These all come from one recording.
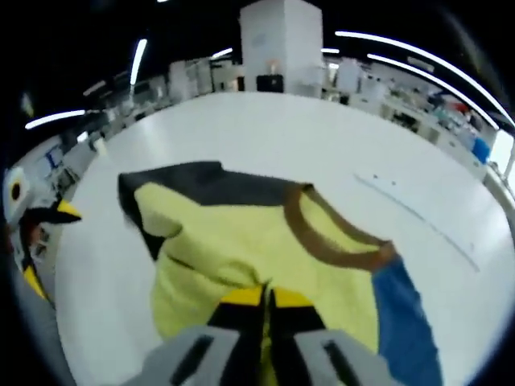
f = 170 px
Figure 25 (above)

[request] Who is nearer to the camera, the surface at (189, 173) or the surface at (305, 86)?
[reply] surface at (189, 173)
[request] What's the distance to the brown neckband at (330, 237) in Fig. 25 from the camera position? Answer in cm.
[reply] 15.5
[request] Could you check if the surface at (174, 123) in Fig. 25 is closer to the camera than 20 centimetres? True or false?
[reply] False.
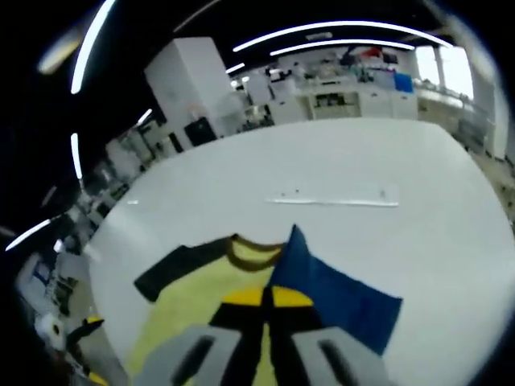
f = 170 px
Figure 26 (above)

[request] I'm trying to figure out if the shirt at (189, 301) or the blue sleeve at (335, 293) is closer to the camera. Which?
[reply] blue sleeve
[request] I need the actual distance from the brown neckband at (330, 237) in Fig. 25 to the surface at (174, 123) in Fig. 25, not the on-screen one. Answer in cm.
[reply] 72.1
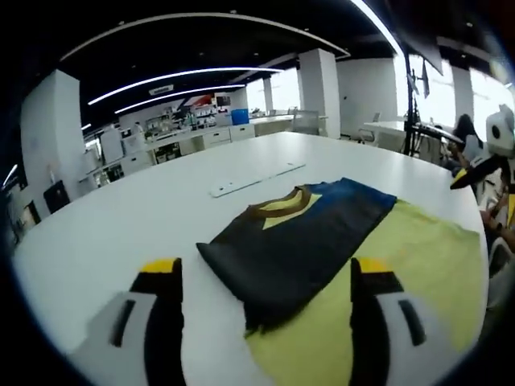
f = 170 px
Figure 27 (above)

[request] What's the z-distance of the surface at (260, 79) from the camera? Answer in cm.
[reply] 600.7
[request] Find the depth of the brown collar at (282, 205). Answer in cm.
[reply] 31.3
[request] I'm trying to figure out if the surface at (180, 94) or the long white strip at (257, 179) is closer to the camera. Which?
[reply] long white strip at (257, 179)
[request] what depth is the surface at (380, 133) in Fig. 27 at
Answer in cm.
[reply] 184.0
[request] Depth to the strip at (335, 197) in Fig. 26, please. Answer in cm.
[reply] 34.4
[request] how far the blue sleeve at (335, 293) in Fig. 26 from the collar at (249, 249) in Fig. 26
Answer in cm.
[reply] 17.4
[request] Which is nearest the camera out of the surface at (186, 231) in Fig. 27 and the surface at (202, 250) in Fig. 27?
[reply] surface at (202, 250) in Fig. 27
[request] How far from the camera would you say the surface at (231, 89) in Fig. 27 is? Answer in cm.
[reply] 635.2
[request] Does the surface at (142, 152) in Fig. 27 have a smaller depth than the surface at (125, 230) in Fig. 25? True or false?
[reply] False.
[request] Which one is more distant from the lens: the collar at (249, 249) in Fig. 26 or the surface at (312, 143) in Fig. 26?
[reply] surface at (312, 143) in Fig. 26
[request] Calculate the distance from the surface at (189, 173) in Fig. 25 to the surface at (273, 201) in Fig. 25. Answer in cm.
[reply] 13.3
